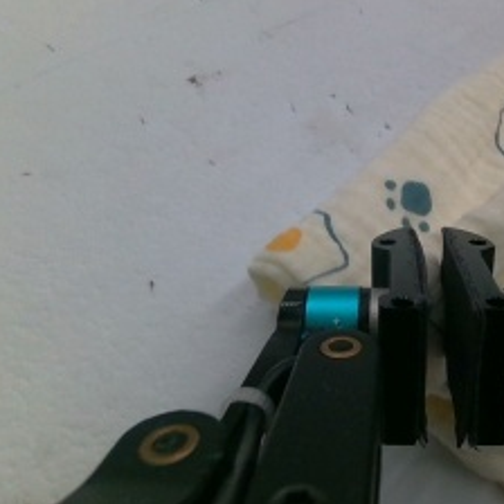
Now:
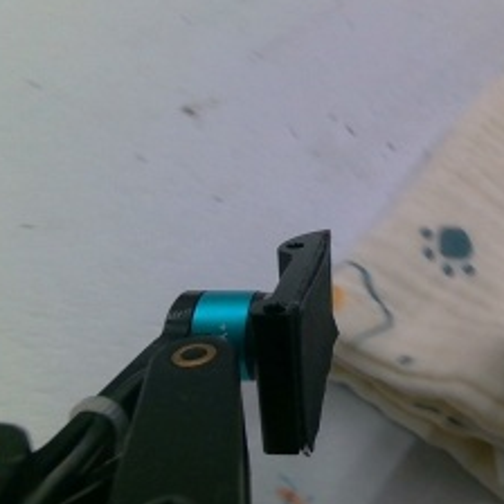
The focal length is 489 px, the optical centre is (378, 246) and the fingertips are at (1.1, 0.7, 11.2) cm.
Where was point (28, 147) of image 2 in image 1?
[37, 103]
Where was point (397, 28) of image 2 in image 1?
[405, 17]
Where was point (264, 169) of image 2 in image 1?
[260, 138]
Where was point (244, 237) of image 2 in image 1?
[232, 198]
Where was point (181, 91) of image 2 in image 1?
[188, 62]
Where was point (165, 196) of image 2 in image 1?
[161, 156]
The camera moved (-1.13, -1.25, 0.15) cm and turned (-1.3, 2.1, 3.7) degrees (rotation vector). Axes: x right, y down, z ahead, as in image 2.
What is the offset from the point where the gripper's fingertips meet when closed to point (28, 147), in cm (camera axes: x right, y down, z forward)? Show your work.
In image 1: (37, 103)
Lens distortion: small
Without the rotation = (37, 103) rotated by (1.3, -2.1, -3.7) degrees = (-2, 111)
Parallax in y = 111 - 147 = -36 px
Pixels from centre = 111 - 246 = -135 px
Depth = (focal length * move down - pixels from centre * move ahead) / parallax = (489 * (-1.25) - (-135) * 0.15) / (-36) = (-611.25 - (-20.25)) / (-36) = -591 / (-36) = 16.4 cm
Right of the camera ~ -11.9 cm
Down from the camera ~ -3.4 cm
From the fingertips = (right, down, depth) - fingertips = (-11.9, -3.4, 16.4) - (1.1, 0.7, 11.2) = (-13.0, -4.1, 5.2) cm
Between the fingers? no
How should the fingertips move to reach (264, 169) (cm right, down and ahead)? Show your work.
In image 1: (260, 138)
Lens distortion: small
Without the rotation = (260, 138) rotated by (1.3, -2.1, -3.7) degrees = (233, 134)
Parallax in y = 134 - 169 = -35 px
Pixels from centre = 134 - 246 = -112 px
Depth = (focal length * move down - pixels from centre * move ahead) / parallax = (489 * (-1.25) - (-112) * 0.15) / (-35) = (-611.25 - (-16.8)) / (-35) = -594.45 / (-35) = 17.0 cm
Right of the camera = (x - centre x) * depth / focal length = (264 - 378) * 17.0 / 489 = -4.0 cm
Down from the camera = (y - centre y) * depth / focal length = (169 - 246) * 17.0 / 489 = -2.7 cm
From the fingertips = (right, down, depth) - fingertips = (-4.0, -2.7, 17.0) - (1.1, 0.7, 11.2) = (-5.1, -3.4, 5.8) cm
Between the fingers? no
